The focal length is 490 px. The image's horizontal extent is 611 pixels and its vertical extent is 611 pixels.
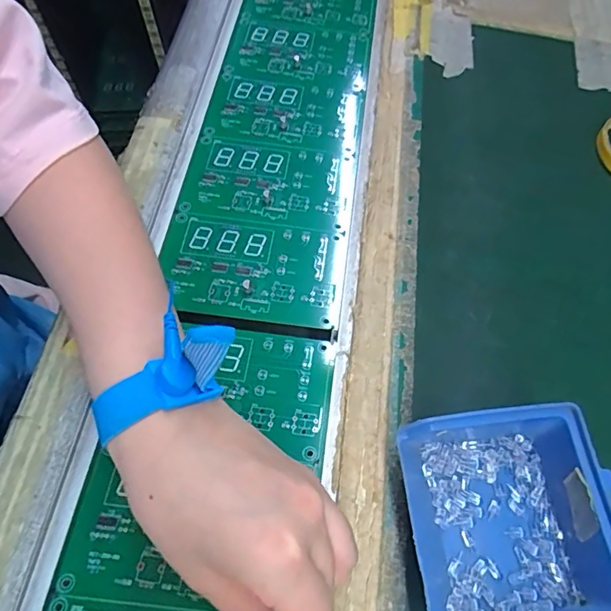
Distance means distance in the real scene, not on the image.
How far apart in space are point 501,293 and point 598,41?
1.118 ft

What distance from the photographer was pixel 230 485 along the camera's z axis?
8.03 inches

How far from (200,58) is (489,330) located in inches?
13.45

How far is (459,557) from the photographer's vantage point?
0.254 metres

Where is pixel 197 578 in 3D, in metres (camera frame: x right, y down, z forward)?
(-0.045, 0.117, 0.216)

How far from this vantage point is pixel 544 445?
0.273 metres

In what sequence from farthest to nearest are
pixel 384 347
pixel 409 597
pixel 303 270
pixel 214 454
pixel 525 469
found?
pixel 303 270
pixel 384 347
pixel 525 469
pixel 409 597
pixel 214 454

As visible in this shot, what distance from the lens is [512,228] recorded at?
36.1 cm

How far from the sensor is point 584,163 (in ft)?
1.297

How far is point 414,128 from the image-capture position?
1.315ft

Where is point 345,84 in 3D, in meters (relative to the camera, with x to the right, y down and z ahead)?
(0.039, -0.201, 0.447)

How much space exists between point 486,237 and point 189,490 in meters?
0.266

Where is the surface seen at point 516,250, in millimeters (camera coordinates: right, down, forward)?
(156, -40, 351)

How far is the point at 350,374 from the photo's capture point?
302 millimetres

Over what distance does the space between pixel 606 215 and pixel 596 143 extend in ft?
0.255

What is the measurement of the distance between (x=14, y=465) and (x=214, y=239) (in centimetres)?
18.0

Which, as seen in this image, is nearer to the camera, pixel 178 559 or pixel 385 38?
pixel 178 559

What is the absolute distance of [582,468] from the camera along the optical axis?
9.30 inches

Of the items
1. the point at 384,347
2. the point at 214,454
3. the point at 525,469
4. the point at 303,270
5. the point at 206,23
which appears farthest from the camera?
the point at 206,23

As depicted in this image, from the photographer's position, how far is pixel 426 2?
490 millimetres

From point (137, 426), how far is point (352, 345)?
14.1 cm

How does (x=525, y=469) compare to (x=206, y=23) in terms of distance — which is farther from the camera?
(x=206, y=23)
